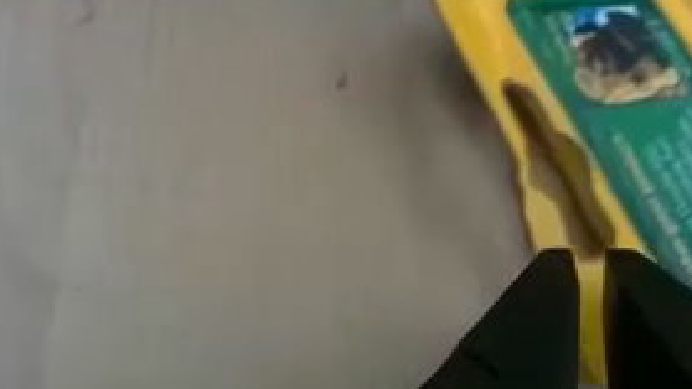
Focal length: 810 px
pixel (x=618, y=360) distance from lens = 9 centimeters
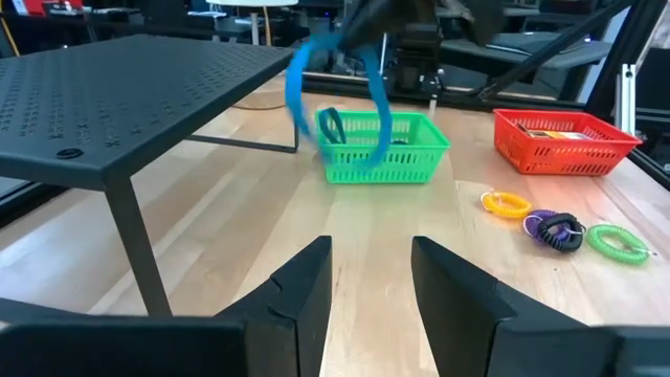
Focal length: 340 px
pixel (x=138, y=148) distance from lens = 18 centimeters
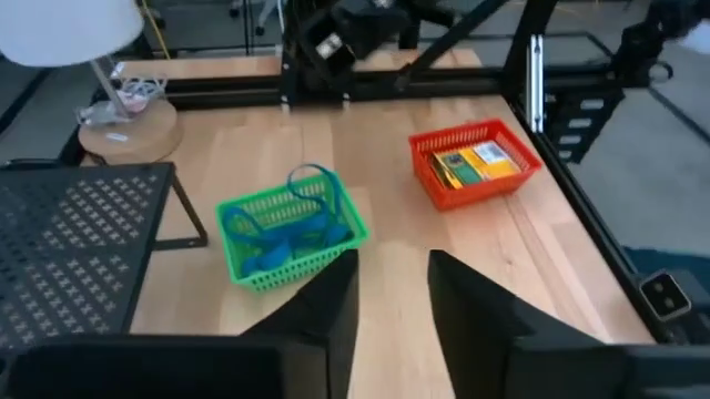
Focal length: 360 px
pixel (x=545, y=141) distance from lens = 65 centimeters
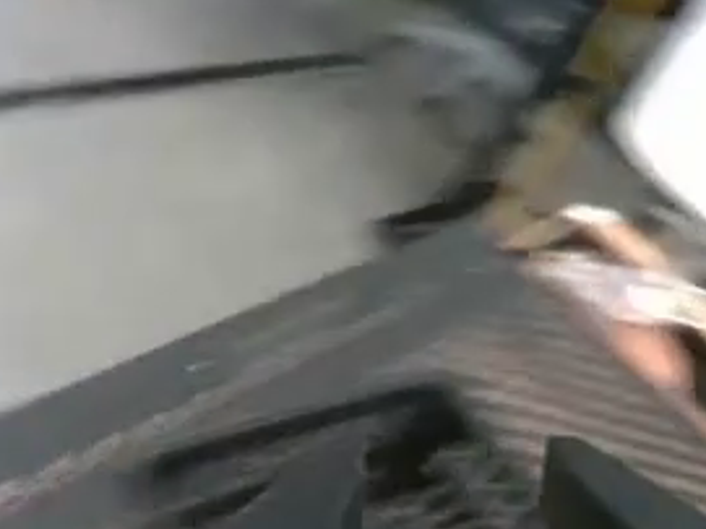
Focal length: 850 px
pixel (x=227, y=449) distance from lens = 30 centimeters
